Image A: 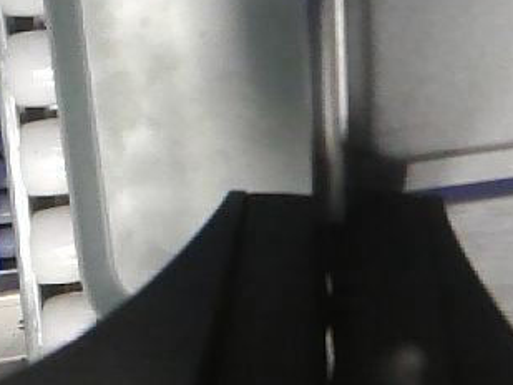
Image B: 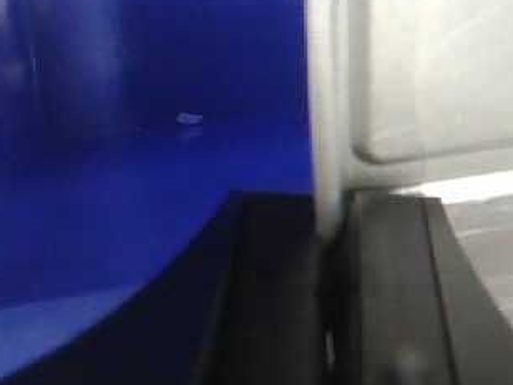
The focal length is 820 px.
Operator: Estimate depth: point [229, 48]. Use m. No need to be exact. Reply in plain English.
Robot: Approximately 0.32 m.
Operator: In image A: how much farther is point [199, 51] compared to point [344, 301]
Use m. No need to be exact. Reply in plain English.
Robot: Just about 0.23 m.
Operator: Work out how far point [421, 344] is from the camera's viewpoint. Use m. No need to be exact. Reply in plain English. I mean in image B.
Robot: Point [421, 344] sits about 0.08 m away.
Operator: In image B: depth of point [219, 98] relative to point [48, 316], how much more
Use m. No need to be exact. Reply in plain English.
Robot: About 0.16 m.
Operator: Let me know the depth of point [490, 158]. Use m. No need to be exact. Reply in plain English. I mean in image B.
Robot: 0.13 m.
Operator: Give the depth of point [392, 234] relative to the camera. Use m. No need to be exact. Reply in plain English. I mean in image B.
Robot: Roughly 0.10 m from the viewpoint.
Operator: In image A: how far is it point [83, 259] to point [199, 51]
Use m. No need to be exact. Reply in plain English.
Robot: Looks like 0.09 m.
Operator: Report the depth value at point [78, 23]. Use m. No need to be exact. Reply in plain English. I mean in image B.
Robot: It's about 0.32 m away.
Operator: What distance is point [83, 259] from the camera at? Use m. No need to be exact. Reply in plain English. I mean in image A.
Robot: Estimated at 0.32 m.
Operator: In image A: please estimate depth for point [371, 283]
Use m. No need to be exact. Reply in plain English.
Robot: It's roughly 0.10 m from the lens.
